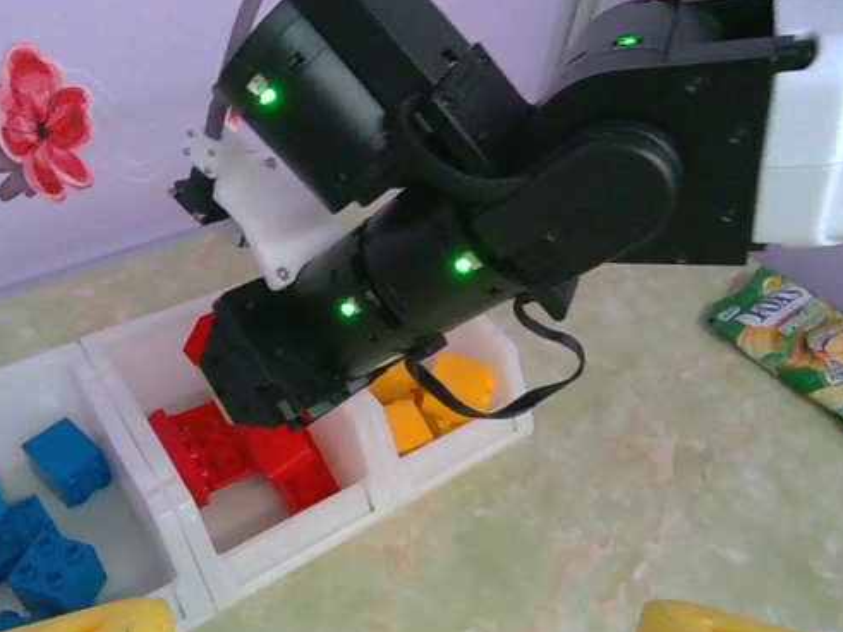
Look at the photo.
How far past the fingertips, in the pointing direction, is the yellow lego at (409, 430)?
31.1 cm
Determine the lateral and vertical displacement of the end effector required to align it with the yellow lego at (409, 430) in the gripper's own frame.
right by 0.1 cm, down by 17.9 cm
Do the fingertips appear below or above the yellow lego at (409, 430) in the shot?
below
